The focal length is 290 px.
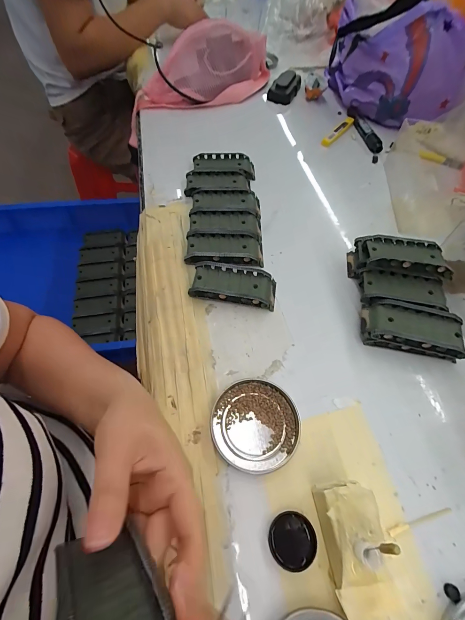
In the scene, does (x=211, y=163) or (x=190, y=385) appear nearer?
(x=190, y=385)

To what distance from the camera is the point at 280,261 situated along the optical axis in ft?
1.231

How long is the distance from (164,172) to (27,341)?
0.547 m

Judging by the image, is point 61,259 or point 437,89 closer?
point 437,89

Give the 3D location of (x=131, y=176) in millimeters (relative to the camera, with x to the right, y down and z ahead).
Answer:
(-320, -425, 911)

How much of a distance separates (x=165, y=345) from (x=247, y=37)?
656 millimetres

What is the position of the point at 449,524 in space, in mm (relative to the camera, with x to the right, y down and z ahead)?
(177, 175, 234)

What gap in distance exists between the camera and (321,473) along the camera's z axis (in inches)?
9.66

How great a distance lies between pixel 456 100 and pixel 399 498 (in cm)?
65.9

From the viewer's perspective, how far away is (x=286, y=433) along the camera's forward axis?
26.2cm

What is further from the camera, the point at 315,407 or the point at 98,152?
the point at 98,152

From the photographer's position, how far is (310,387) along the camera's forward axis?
11.31 inches

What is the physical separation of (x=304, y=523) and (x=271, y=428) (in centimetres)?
7.4

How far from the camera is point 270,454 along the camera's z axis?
0.831 feet

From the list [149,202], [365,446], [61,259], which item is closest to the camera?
[365,446]

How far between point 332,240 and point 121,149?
0.788m

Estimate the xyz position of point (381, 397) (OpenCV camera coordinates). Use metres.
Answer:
(0.149, 0.088, 0.287)

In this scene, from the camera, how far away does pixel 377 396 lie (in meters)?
0.287

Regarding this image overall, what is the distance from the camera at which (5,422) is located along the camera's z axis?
19.5cm

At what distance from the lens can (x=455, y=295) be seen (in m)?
0.351

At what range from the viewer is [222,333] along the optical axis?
31.5 cm

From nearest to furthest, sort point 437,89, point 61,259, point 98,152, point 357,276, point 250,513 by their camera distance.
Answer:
point 250,513, point 357,276, point 437,89, point 61,259, point 98,152

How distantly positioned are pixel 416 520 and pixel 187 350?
0.243 metres
